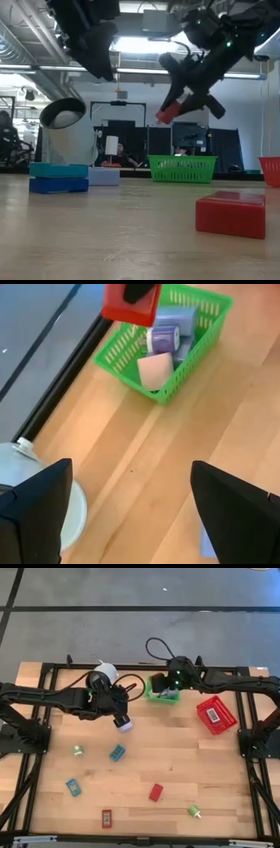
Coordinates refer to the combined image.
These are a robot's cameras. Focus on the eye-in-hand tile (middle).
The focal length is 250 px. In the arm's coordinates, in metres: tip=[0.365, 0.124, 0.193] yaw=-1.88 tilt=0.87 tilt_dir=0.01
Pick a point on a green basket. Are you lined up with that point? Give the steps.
Green basket: pixel (168, 337)
Spot straight below the gripper: (180, 520)
Error right in the image ≈ 0.018 m (measured in the arm's xy plane; from this camera angle, the point appears left of the landing spot)
Error up in the image ≈ 0.202 m
Image right, in the arm's axes = (cos(yaw), sin(yaw)) = (cos(-1.88), sin(-1.88)) = (-0.304, -0.953)
Image up, in the arm's axes = (-sin(yaw), cos(yaw)) = (0.953, -0.304)
Move = error right × image right + error up × image up = 0.018 × (-0.304, -0.953) + 0.202 × (0.953, -0.304) = (0.187, -0.079) m
New position = tip + move = (0.365, 0.124) + (0.187, -0.079) = (0.552, 0.045) m
Length of the move = √(0.187² + (-0.079)²) = 0.203 m
Lined up (within 0.02 m)? 0.203 ≥ 0.02, so no
